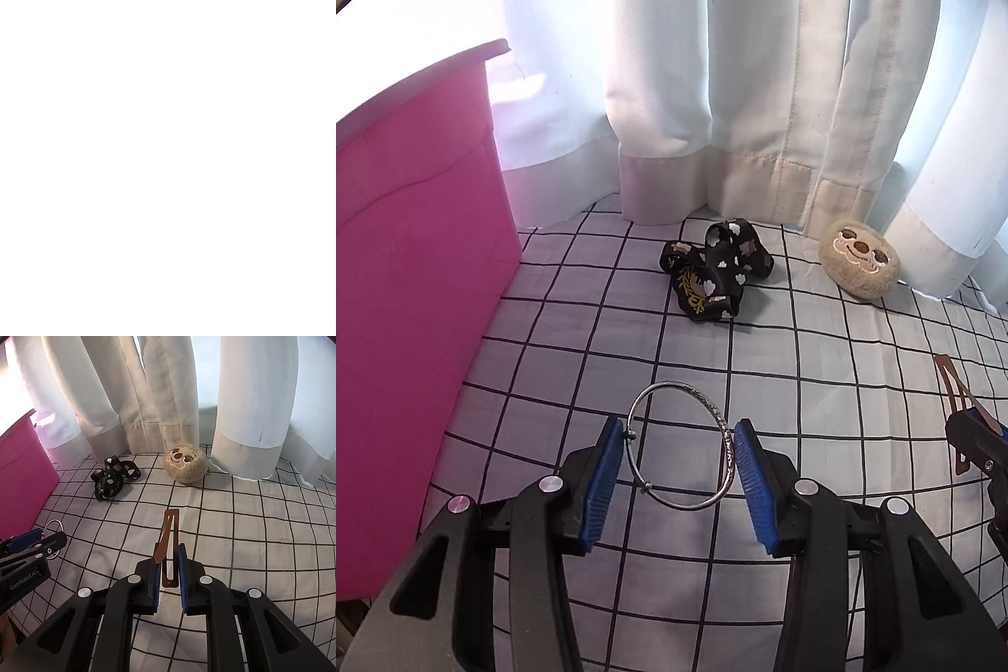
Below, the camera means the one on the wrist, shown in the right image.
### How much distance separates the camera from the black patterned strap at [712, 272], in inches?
Approximately 8.2 in.

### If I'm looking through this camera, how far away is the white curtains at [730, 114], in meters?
Approximately 0.208 m.

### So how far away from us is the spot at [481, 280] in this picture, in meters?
Approximately 0.194 m.

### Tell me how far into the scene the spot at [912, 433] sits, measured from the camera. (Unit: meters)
Approximately 0.176 m.

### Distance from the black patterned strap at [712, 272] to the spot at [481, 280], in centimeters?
Approximately 16.2 cm.

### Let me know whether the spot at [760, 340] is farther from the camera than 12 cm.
Yes.

